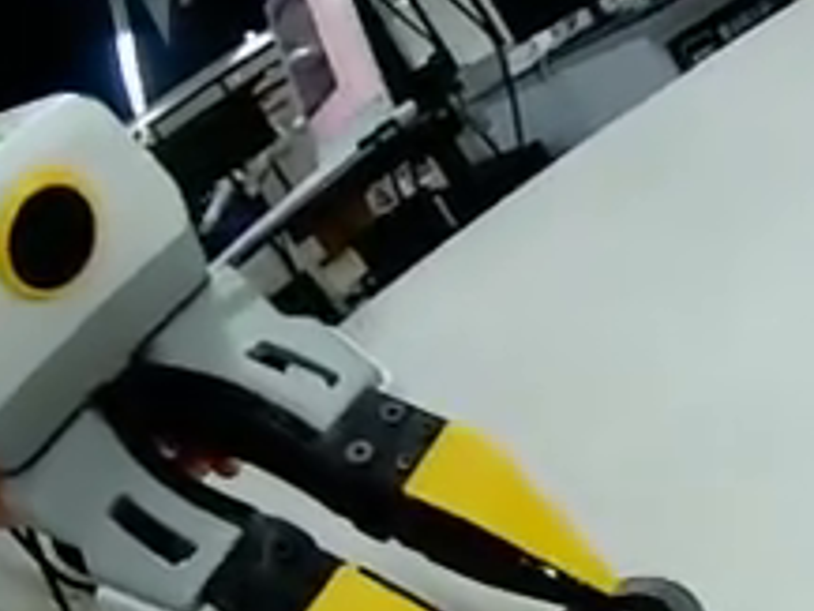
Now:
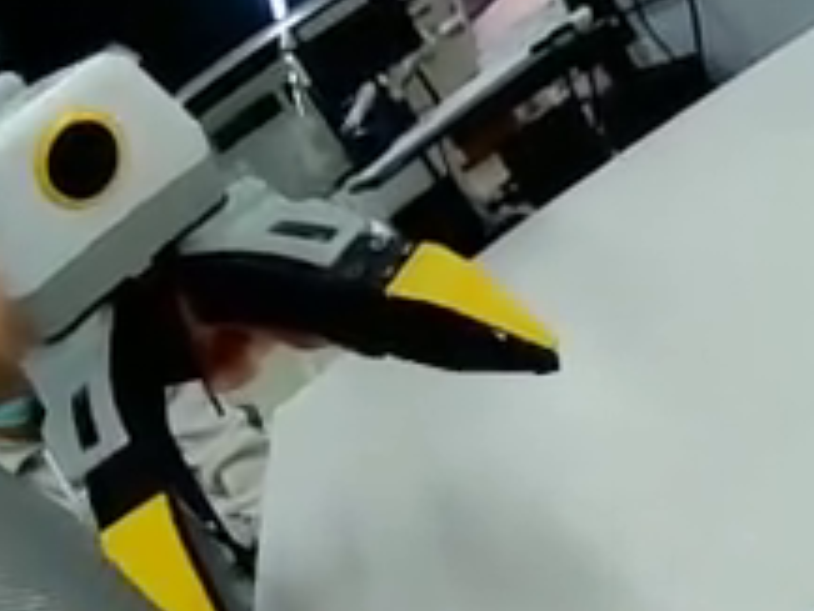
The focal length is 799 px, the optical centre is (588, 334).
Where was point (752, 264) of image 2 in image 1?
[547, 341]
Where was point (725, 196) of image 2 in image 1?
[532, 278]
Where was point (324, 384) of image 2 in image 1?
hidden
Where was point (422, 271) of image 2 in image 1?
moved
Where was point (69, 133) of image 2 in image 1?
moved
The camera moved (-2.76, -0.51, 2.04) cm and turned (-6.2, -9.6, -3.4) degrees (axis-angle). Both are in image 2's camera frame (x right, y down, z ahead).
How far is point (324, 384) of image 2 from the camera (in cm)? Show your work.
Match in image 1: hidden, so can't triangulate
Depth by eye ≈ 58.1 cm
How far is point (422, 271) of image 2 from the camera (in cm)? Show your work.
Match in image 1: it moved, so can't triangulate
Depth by eye ≈ 20.4 cm
